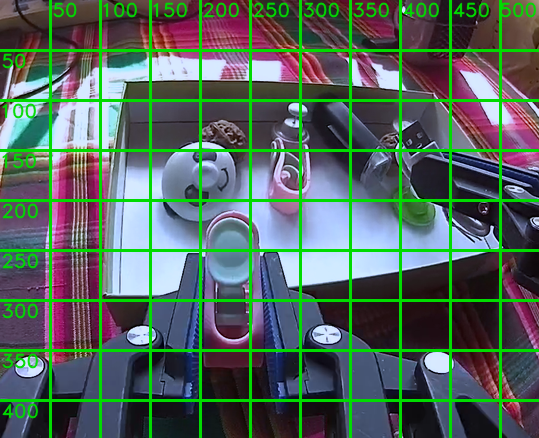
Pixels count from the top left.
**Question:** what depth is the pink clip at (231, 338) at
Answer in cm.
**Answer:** Measured from the camera, the pink clip at (231, 338) is 10.3 centimeters away.

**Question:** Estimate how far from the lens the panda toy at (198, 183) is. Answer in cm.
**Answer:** Along the camera's viewing axis, the panda toy at (198, 183) is 18.8 centimeters out.

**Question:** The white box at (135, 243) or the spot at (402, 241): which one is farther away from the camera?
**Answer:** Depth comparison of the white box at (135, 243) and the spot at (402, 241): the farther is the spot at (402, 241).

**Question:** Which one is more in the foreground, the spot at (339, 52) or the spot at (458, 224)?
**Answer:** When the spot at (339, 52) and the spot at (458, 224) are compared by distance to the camera, the closer is the spot at (458, 224).

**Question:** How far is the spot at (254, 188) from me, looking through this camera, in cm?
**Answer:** Measured from the camera, the spot at (254, 188) is 22.1 centimeters away.

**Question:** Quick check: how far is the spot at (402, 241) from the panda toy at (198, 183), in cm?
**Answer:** The segment joining the spot at (402, 241) and the panda toy at (198, 183) has a length of 12.8 centimeters.

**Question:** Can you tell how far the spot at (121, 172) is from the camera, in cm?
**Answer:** The camera depth at the spot at (121, 172) is 19.2 centimeters.

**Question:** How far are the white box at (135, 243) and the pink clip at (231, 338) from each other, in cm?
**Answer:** Measured point to point, the white box at (135, 243) and the pink clip at (231, 338) are 10.0 centimeters apart.

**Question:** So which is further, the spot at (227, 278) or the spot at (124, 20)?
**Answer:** Of the spot at (227, 278) and the spot at (124, 20), the one farther from the camera is the spot at (124, 20).

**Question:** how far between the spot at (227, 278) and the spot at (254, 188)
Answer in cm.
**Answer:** In the real scene, the spot at (227, 278) and the spot at (254, 188) are separated by 11.8 centimeters, point to point.

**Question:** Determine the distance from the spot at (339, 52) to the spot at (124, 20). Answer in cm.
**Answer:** A string stretched from the spot at (339, 52) to the spot at (124, 20) would measure 23.7 centimeters.

